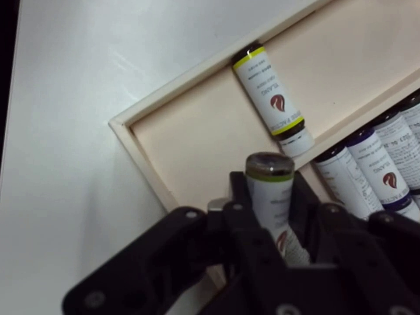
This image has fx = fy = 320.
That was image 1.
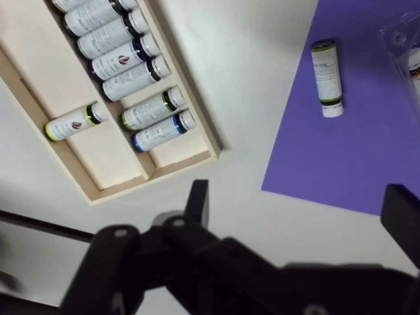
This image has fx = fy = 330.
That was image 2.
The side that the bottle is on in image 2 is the right.
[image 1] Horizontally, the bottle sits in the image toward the right.
